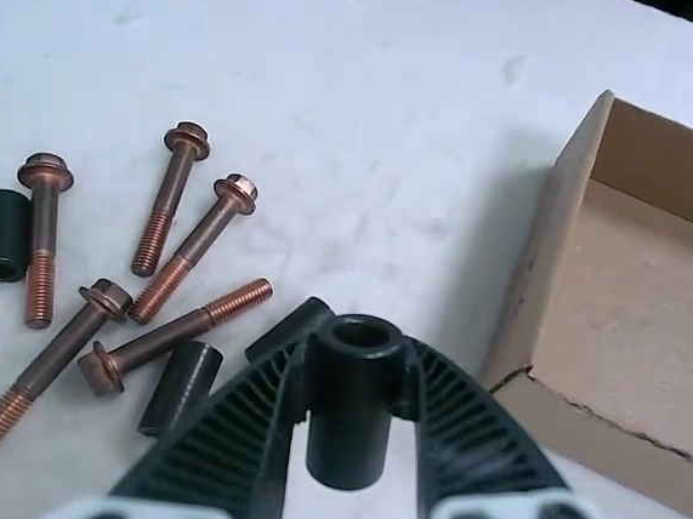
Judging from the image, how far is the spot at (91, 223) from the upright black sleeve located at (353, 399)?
They're about 17 cm apart.
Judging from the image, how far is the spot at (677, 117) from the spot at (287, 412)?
They're about 33 cm apart.
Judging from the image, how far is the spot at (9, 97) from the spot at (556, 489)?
They're about 29 cm apart.
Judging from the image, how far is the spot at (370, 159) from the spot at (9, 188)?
They're about 16 cm apart.
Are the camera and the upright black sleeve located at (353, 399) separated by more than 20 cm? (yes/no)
no
